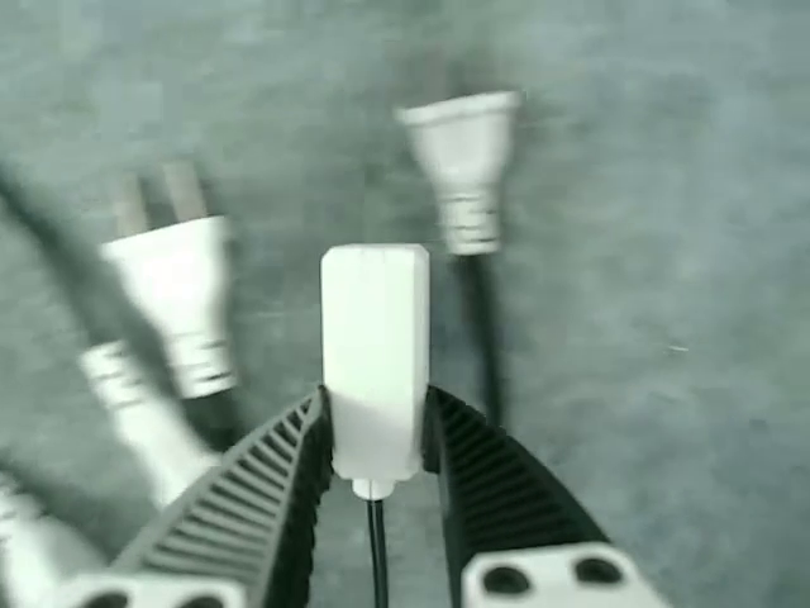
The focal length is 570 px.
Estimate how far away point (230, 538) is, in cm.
8.1
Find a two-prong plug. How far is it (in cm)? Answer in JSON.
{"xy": [172, 305], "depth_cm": 13.0}
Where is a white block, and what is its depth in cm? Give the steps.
Pixel: (373, 343)
Opposite edges: (375, 245), (375, 500)
Size in the image = 500 - 245 = 255 px
Actual size ≈ 5.5 cm
Depth = focal length · actual size / size in the image = 570 · 5.5 / 255 = 12.3 cm
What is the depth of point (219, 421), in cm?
13.6
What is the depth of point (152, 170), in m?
0.125
